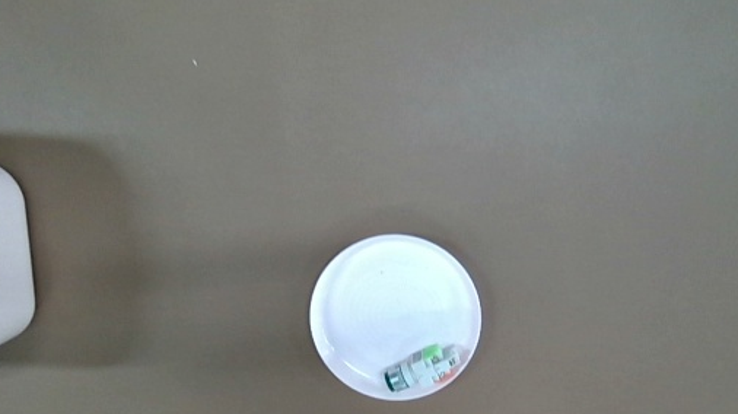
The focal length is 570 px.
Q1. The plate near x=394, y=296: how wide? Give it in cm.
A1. 18.4

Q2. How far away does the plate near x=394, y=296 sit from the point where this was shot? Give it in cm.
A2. 61.7

